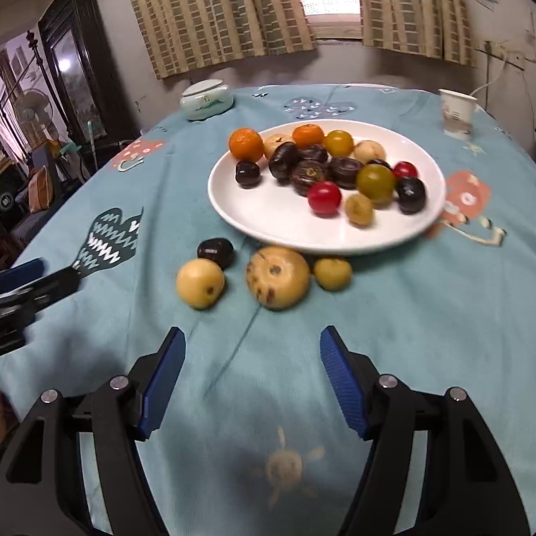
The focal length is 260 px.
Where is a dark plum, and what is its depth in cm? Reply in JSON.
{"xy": [216, 253], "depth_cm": 21.6}
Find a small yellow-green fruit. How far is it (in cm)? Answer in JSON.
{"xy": [333, 274], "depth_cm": 17.8}
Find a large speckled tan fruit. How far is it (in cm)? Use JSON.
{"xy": [277, 276], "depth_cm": 17.6}
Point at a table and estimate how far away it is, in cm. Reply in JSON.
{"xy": [446, 306], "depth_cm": 15.1}
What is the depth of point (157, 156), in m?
0.443
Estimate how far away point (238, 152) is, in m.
0.281
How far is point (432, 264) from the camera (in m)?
0.174
